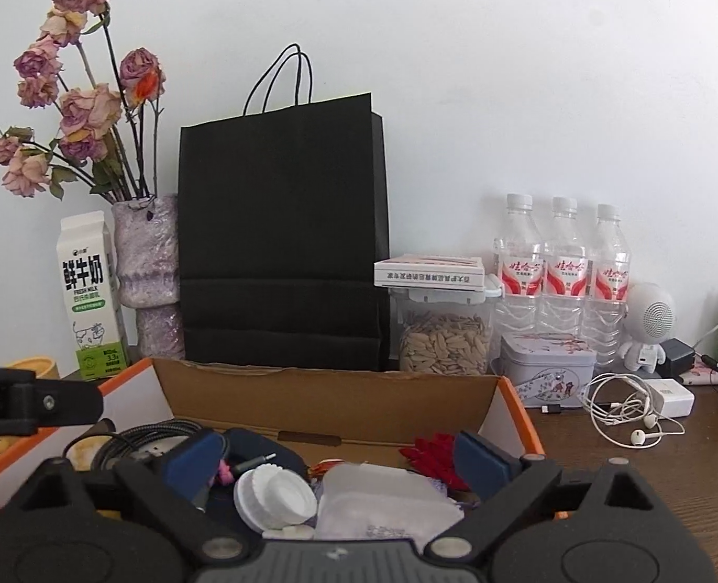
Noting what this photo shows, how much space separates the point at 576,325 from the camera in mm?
435

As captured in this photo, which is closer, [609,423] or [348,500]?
[348,500]

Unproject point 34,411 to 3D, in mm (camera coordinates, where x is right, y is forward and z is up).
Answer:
(-88, 75, -29)

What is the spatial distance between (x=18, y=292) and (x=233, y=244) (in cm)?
71.9

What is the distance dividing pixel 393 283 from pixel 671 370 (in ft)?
1.38

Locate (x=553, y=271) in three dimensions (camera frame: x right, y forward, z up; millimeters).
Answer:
(235, 430, 29)

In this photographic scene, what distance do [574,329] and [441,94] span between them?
34.4 cm

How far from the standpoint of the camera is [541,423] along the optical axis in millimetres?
341

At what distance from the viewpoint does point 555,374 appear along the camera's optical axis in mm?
366

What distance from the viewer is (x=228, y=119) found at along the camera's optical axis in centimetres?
42.0

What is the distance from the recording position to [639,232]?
43.8 centimetres

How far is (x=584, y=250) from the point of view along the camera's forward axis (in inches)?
16.67

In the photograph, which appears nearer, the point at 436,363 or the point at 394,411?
the point at 394,411

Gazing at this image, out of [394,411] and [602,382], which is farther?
[602,382]

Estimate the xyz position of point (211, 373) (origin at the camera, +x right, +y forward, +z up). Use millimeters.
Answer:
(-132, 327, -72)

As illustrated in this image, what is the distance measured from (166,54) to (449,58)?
0.45 meters

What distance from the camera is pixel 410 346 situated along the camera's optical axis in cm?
40.6

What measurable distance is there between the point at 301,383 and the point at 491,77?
44.7 centimetres

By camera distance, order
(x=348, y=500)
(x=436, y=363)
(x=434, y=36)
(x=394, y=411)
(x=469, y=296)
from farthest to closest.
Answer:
1. (x=434, y=36)
2. (x=436, y=363)
3. (x=469, y=296)
4. (x=394, y=411)
5. (x=348, y=500)

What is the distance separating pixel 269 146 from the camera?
1.350 feet

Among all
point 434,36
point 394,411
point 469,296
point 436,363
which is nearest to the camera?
point 394,411

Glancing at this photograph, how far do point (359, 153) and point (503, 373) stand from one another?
279 mm

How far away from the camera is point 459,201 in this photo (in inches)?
19.07
